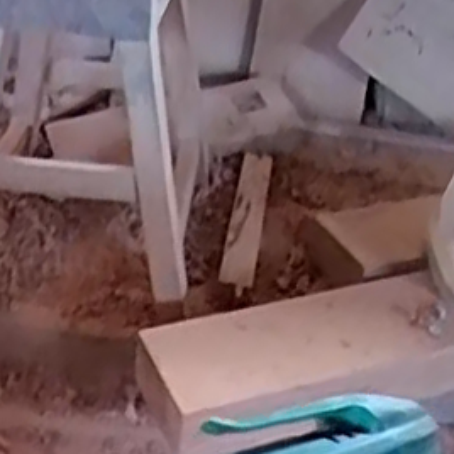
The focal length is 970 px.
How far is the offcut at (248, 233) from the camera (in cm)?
151.4
